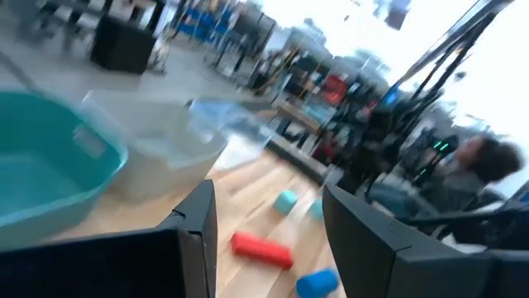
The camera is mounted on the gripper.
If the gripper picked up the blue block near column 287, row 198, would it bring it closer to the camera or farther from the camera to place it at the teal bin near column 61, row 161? Closer
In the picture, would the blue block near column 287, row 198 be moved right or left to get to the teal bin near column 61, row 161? Left
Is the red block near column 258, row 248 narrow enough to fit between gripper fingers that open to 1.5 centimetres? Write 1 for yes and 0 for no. 0
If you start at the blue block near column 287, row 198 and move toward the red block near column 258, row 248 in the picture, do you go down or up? Down
